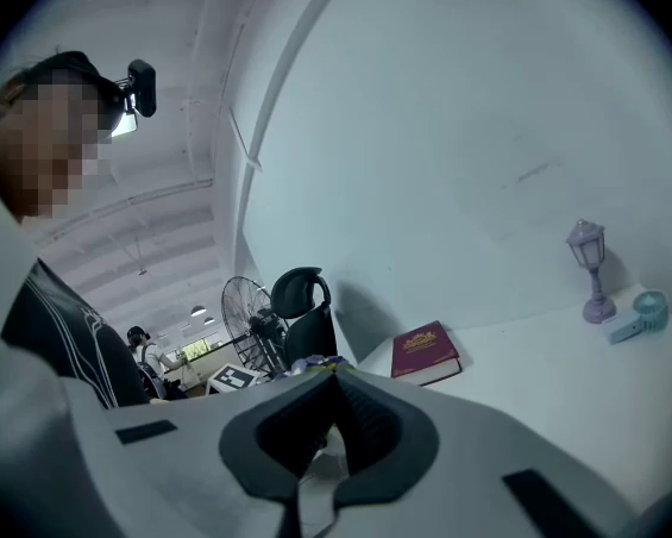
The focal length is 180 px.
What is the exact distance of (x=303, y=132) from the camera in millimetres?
681

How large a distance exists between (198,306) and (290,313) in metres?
5.96

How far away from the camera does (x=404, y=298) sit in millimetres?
571

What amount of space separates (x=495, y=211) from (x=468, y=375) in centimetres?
35.3

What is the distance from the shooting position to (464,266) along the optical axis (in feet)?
1.30

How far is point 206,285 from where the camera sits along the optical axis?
185.20 inches

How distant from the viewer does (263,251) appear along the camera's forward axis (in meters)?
1.50

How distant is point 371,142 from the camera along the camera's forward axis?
18.96 inches

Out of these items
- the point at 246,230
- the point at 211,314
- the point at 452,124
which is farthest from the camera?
the point at 211,314

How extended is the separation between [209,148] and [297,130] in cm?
211.2

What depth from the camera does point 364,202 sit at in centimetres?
58.1

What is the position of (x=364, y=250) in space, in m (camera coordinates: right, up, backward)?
(0.104, 0.067, -0.646)

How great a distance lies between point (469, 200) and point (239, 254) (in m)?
2.61

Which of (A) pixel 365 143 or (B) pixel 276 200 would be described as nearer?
(A) pixel 365 143

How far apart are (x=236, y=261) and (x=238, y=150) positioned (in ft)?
5.69

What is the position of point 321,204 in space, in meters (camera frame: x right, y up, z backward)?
(-0.061, 0.278, -0.743)

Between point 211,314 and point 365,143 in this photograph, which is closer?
point 365,143

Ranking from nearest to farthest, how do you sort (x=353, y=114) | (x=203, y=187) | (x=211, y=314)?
(x=353, y=114) → (x=203, y=187) → (x=211, y=314)

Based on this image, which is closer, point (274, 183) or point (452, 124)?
point (452, 124)

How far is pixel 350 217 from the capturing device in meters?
0.65

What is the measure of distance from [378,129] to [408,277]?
0.46 meters

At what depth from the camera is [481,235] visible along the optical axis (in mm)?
347

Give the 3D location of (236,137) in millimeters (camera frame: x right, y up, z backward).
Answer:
(-765, 1008, -1099)
